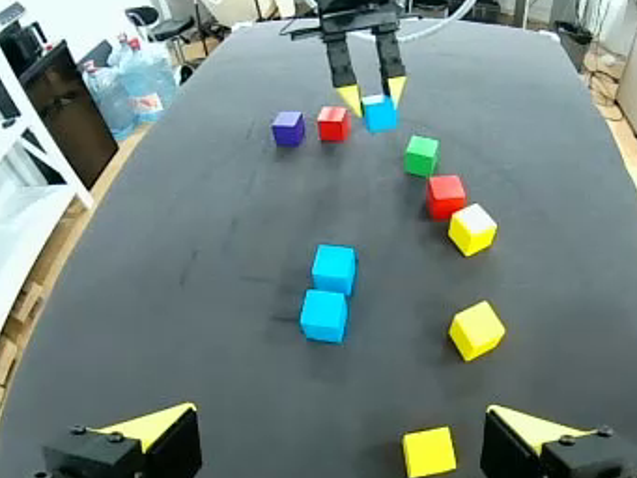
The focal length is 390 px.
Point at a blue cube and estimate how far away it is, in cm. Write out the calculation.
Pixel: (324, 314)
Edges: (319, 340), (327, 293)
Span in pixels = √((327 - 319)² + (340 - 293)²) = 48 px
Physical span ≈ 3.9 cm
Distance = focal length × physical span / span in pixels = 390 × 3.9 / 48 = 31.7 cm
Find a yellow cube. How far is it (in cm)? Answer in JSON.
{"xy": [473, 230], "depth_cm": 33.1}
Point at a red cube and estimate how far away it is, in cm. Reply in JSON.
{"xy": [443, 195], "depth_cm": 35.9}
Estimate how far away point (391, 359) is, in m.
0.307
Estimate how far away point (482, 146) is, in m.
0.437
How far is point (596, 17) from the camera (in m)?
1.789
